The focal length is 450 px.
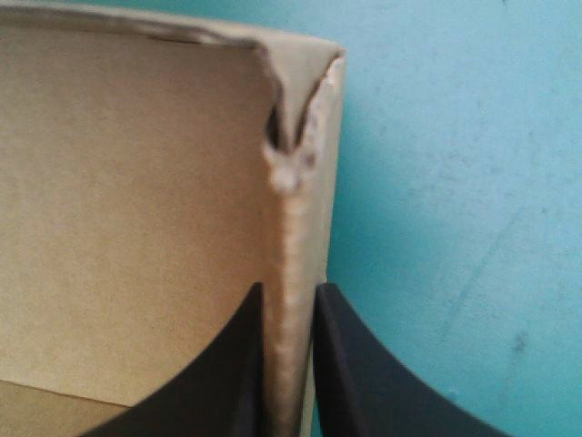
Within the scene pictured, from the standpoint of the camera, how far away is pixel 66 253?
0.663 ft

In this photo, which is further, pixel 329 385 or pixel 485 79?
pixel 485 79

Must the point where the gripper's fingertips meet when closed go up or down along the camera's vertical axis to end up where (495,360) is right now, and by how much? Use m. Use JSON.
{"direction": "down", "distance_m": 0.039}

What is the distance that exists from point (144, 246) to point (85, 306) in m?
0.043

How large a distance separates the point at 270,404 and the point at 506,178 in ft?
0.462

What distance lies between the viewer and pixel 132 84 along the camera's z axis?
0.592ft

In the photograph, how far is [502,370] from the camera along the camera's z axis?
7.76 inches

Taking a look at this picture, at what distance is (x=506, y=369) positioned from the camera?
0.646 feet

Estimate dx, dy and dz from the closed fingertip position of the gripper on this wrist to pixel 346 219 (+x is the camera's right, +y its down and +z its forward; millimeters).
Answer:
(24, -22, 78)

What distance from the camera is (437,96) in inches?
7.49

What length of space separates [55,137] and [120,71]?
40 mm

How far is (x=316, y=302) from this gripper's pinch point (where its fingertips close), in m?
0.016

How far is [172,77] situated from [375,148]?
3.51 inches

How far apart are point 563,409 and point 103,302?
8.17 inches

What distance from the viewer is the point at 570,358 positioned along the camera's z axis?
193 millimetres

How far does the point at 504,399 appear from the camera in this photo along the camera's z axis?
198mm

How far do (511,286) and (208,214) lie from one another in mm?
132

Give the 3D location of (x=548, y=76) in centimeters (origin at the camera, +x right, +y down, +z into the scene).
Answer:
(10.5, -4.9, 18.4)

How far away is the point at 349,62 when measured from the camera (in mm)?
193

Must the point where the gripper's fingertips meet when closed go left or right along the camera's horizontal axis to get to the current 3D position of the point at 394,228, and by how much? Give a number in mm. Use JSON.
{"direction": "right", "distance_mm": 45}

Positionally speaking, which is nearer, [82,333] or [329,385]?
[329,385]

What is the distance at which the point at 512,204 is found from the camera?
7.48 inches

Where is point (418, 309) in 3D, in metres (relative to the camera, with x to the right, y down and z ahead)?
(0.057, 0.050, 0.200)

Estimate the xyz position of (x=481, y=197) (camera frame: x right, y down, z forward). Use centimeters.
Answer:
(8.1, 0.0, 19.1)
